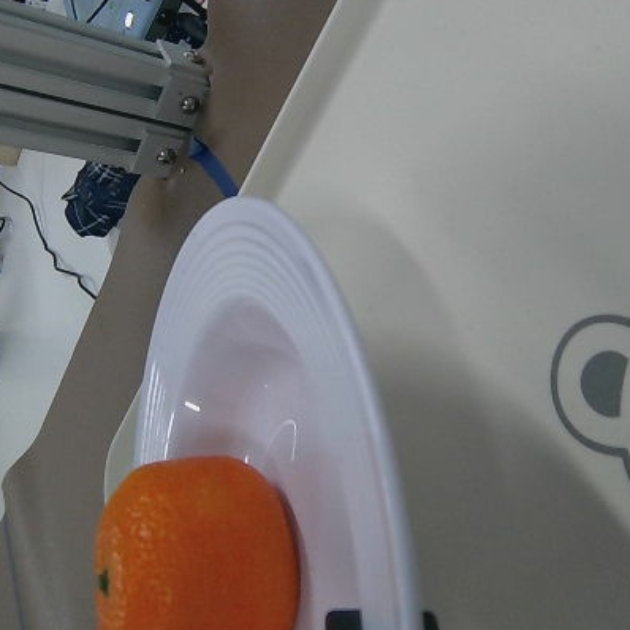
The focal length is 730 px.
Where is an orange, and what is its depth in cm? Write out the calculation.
Location: (197, 551)
Endpoints: (95, 547), (295, 547)
Span in the image = 295 - 95 = 200 px
Real span ≈ 5.7 cm
Depth = focal length * real span / span in the image = 730 * 5.7 / 200 = 20.8 cm
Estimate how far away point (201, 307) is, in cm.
25.1
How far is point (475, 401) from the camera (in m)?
0.225
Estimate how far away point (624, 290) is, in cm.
19.1
